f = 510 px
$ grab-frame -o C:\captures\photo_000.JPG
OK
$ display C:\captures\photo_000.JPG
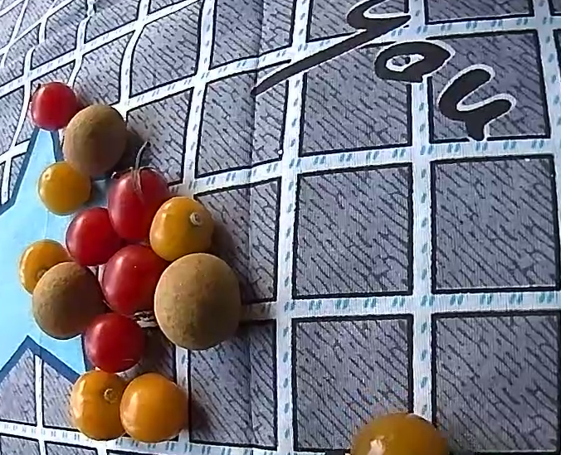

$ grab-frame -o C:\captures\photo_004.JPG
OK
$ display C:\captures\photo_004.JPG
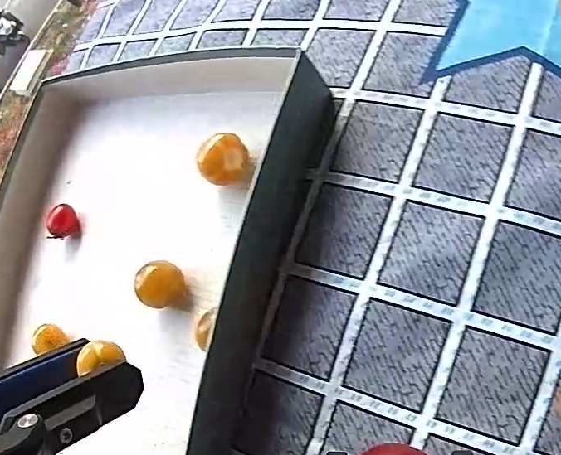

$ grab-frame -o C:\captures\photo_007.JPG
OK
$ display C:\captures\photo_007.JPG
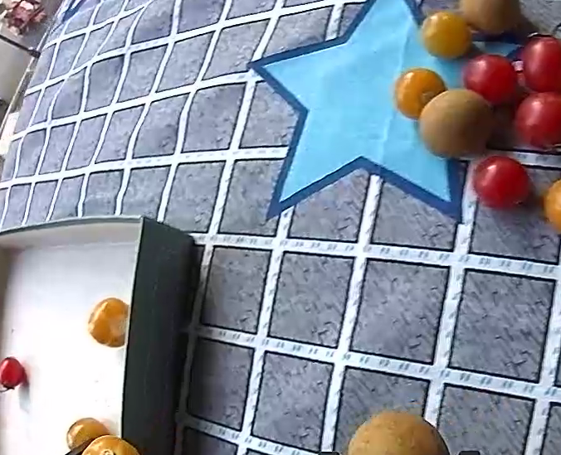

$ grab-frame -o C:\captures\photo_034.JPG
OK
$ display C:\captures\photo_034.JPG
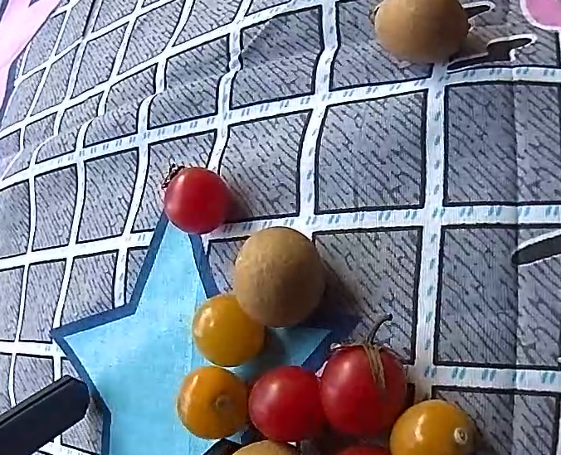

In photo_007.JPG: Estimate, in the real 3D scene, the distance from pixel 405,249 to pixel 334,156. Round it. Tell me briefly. They're about 6cm apart.
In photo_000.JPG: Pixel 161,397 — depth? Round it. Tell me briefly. Estimated at 15cm.
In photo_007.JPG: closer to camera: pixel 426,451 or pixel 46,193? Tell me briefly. It looks like pixel 426,451 is nearer.
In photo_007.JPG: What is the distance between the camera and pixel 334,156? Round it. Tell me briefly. Around 23cm.
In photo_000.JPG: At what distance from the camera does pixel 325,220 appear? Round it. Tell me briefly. Close to 15cm.
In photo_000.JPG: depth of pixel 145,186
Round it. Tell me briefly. I'd estimate 17cm.
